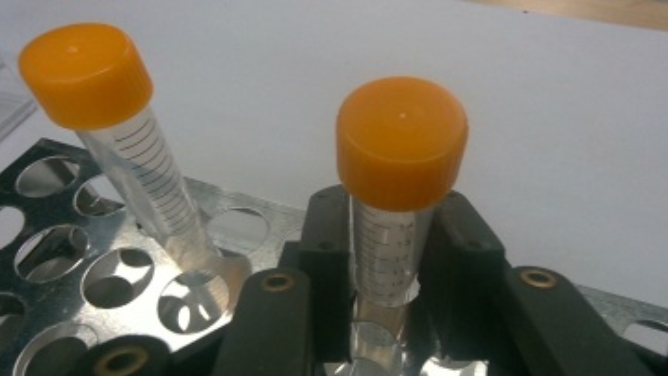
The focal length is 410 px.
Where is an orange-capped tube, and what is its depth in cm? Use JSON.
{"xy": [400, 121], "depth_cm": 5.6}
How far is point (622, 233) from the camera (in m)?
0.208
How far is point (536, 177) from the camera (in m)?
0.232
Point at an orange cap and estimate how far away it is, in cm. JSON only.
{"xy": [82, 69], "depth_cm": 7.4}
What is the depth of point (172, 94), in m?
0.276
